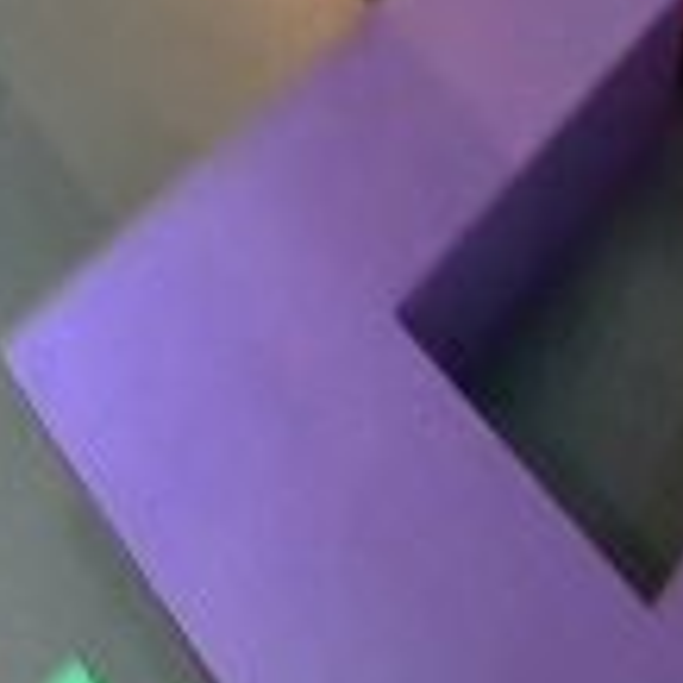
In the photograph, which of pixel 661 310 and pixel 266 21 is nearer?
pixel 661 310

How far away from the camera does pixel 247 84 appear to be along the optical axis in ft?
0.571

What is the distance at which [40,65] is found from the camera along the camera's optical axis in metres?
0.179

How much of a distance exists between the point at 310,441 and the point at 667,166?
3.22 inches

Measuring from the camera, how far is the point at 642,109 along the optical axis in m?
0.148

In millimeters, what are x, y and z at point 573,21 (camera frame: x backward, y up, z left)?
(-135, 34, -33)

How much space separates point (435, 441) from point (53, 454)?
0.064 metres

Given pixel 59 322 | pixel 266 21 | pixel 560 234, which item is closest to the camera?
pixel 59 322

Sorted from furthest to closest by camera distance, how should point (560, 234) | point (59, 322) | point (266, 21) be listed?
point (266, 21) > point (560, 234) > point (59, 322)

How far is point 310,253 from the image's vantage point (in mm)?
123

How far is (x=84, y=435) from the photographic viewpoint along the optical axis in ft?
0.381

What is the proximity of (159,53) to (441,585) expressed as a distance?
102mm

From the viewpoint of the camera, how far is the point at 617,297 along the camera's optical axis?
5.96 inches

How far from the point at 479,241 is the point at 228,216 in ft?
0.105

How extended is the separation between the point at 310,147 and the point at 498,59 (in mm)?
28

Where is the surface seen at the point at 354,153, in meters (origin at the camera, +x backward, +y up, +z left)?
(-0.129, 0.019, -0.002)

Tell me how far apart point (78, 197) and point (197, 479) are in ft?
0.221

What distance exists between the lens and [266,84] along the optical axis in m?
0.174

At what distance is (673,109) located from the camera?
0.165m

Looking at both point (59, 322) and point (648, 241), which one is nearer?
point (59, 322)

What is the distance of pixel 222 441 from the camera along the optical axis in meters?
0.114

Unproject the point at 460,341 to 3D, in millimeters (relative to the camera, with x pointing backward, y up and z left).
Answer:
(-140, 0, -17)

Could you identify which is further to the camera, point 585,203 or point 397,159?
point 585,203
